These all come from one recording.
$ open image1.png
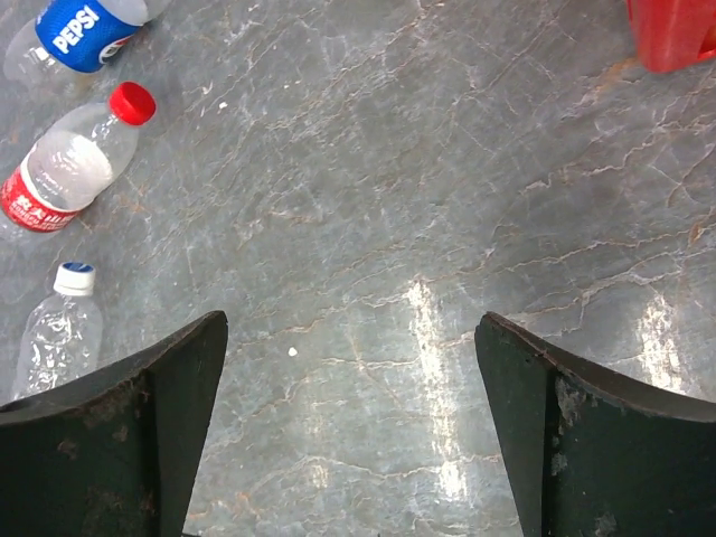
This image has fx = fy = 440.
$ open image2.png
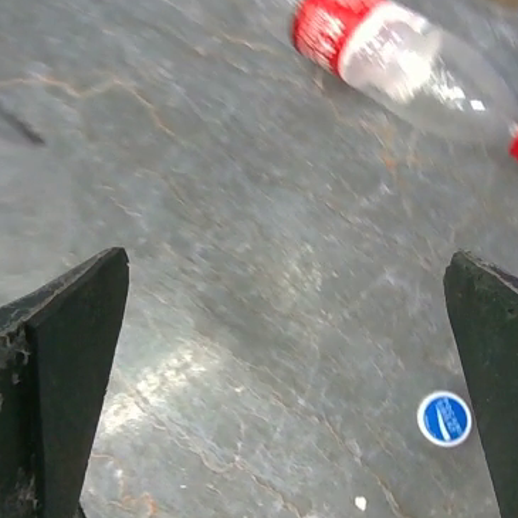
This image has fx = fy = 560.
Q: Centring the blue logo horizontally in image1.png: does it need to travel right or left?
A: Right
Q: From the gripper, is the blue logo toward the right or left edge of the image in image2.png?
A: Right
